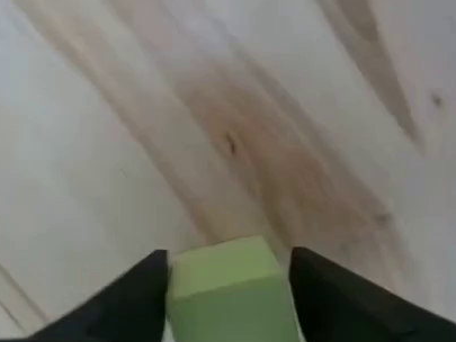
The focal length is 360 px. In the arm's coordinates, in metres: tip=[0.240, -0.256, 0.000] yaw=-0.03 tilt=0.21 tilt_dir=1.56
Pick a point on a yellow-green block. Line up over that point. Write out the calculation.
Yellow-green block: at (232, 315)
Going straight down, the gripper lands at: (231, 264)
Offset right in the image ≈ -0.002 m
Offset up in the image ≈ -0.004 m
Image right, in the arm's axes = (cos(yaw), sin(yaw)) = (cos(-0.03), sin(-0.03)) = (1.000, -0.030)
Image up, in the arm's axes = (-sin(yaw), cos(yaw)) = (0.030, 1.000)
Move = offset right × image right + offset up × image up = -0.002 × (1.000, -0.030) + (-0.004) × (0.030, 1.000) = (-0.002, -0.004) m
Target = tip + move = (0.240, -0.256) + (-0.002, -0.004) = (0.238, -0.260) m
Length of the move = √((-0.002)² + (-0.004)²) = 0.004 m
Lined up to begin with (within 0.02 m)? 0.004 < 0.02, so yes
